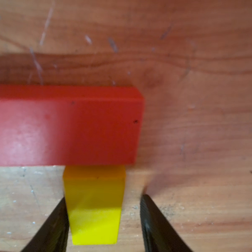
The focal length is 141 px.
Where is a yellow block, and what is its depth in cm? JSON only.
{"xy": [94, 209], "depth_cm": 7.6}
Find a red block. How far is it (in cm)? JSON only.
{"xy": [61, 126], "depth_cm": 5.3}
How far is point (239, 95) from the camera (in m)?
0.068
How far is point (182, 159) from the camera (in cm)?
8.5
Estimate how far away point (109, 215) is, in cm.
7.9
